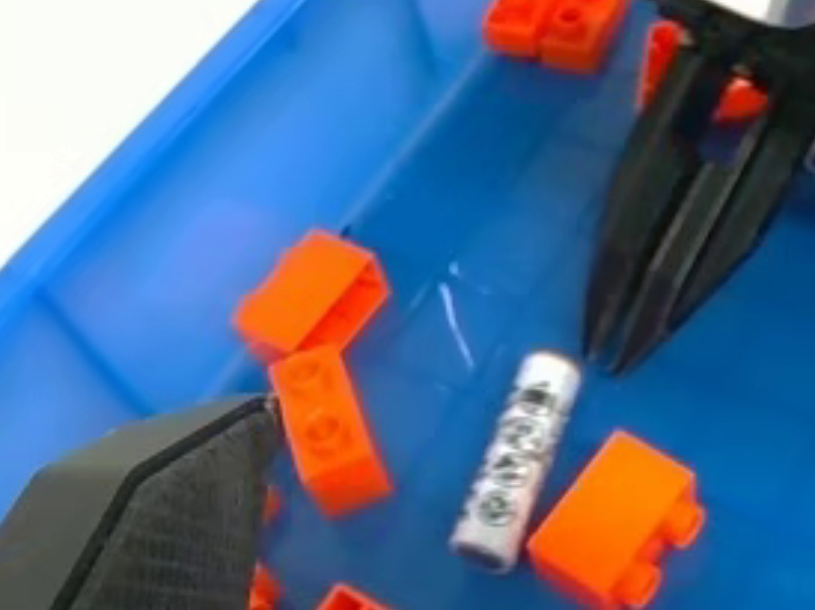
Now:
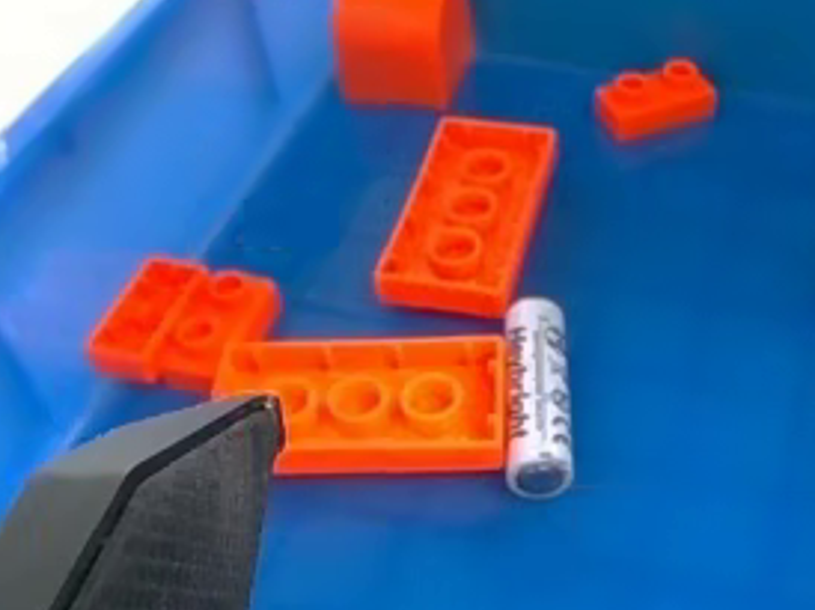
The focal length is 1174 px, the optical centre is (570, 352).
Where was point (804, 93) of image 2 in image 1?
out of view
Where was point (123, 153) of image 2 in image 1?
out of view
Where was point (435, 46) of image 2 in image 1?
out of view
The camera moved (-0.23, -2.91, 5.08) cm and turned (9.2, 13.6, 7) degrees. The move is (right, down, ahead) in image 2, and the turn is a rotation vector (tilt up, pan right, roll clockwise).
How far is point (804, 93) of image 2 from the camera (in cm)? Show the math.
Same point in image 1: out of view, so can't triangulate
Depth by eye: about 32.6 cm
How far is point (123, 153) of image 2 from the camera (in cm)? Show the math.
Same point in image 1: out of view, so can't triangulate
Depth by eye: about 25.4 cm
